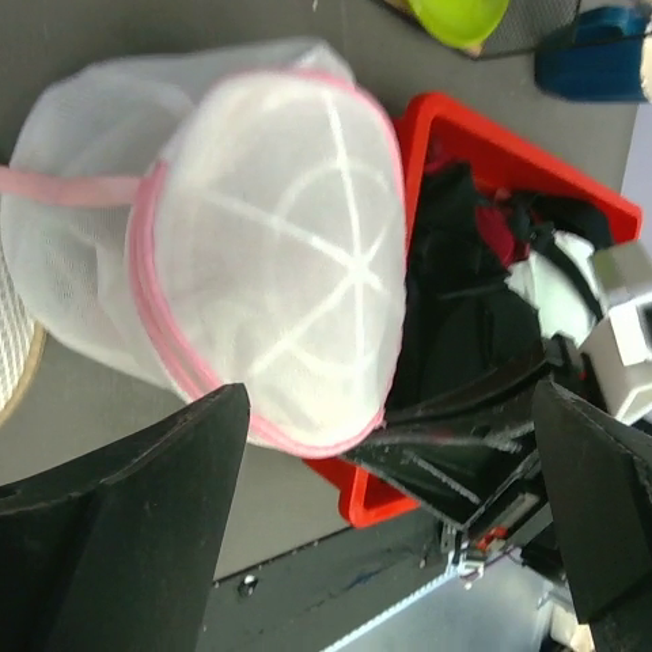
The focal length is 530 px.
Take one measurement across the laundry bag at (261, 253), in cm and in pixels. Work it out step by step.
Physical size ≈ 17.4 cm
Endpoints: (15, 281), (404, 237)
Apparent size = √((404 - 15)² + (281 - 237)²) = 391 px
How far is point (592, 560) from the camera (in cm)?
10.5
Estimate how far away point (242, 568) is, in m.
0.40
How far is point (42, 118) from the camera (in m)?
0.23
